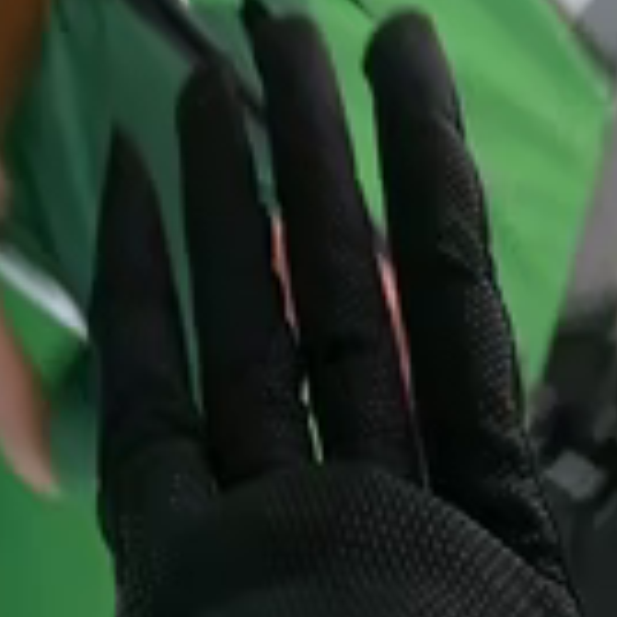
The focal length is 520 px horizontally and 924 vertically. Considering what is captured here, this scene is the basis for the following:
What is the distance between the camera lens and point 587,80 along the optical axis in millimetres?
1429

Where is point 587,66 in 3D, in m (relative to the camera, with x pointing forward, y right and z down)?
(1.424, 0.803, -0.391)

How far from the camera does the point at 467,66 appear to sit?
1.39m

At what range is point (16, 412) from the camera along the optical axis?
75.4 cm

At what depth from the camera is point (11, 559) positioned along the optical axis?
122.8 cm

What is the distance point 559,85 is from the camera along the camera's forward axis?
1419 millimetres

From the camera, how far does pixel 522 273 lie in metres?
1.44

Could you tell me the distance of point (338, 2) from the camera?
1356 millimetres

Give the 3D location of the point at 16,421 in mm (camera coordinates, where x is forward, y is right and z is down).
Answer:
(756, -407, 87)

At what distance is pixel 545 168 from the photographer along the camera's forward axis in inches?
56.31

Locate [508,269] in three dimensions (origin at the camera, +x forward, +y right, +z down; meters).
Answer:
(1.428, 0.564, -0.062)

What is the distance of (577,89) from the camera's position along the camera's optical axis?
1.43 m
